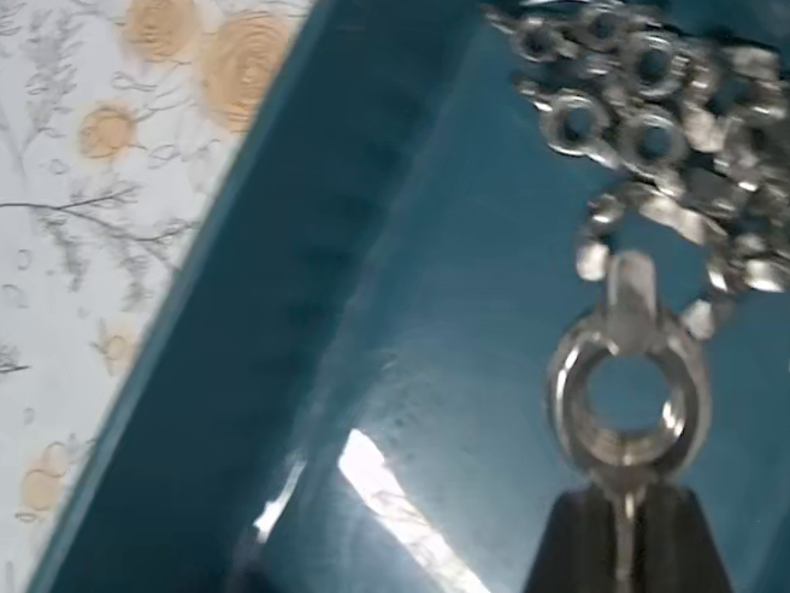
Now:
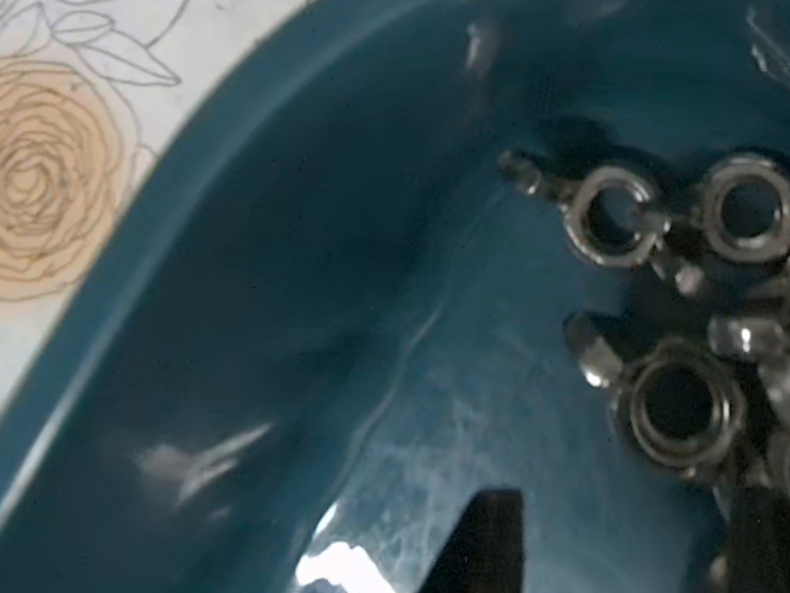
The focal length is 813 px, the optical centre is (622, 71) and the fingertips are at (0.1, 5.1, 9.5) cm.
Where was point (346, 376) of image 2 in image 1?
[411, 128]
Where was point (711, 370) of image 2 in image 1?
[591, 107]
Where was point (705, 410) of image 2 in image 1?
[590, 125]
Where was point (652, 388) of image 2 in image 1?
[563, 119]
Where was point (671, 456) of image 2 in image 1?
[573, 147]
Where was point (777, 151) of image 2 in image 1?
out of view
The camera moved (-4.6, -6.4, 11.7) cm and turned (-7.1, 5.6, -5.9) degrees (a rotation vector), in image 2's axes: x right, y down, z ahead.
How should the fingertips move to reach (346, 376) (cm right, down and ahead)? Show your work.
Match in image 1: (411, 128)
Lens distortion: small
Without the rotation = (411, 128) rotated by (7.1, -5.6, 5.9) degrees = (324, 1)
Parallax in y = 1 - 376 = -375 px
Pixels from centre = 1 - 71 = -70 px
Depth = (focal length * move down - pixels from centre * move ahead) / parallax = (813 * (-6.4) - (-70) * 11.7) / (-375) = (-5203.2 - (-819)) / (-375) = -4384.2 / (-375) = 11.7 cm
Right of the camera: about -4.0 cm
Down from the camera: about 4.1 cm
From the fingertips = (right, down, depth) - fingertips = (-4.0, 4.1, 11.7) - (0.1, 5.1, 9.5) = (-4.1, -1.0, 2.2) cm
Between the fingers? no
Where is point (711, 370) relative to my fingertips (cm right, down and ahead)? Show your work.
Match in image 1: (591, 107)
Lens distortion: small
Without the rotation = (591, 107) rotated by (7.1, -5.6, 5.9) degrees = (512, -1)
Parallax in y = -1 - 370 = -371 px
Pixels from centre = -1 - 71 = -72 px
Depth = (focal length * move down - pixels from centre * move ahead) / parallax = (813 * (-6.4) - (-72) * 11.7) / (-371) = (-5203.2 - (-842.4)) / (-371) = -4360.8 / (-371) = 11.8 cm
Right of the camera: about 1.3 cm
Down from the camera: about 4.1 cm
From the fingertips = (right, down, depth) - fingertips = (1.3, 4.1, 11.8) - (0.1, 5.1, 9.5) = (1.2, -1.0, 2.3) cm
Between the fingers? no
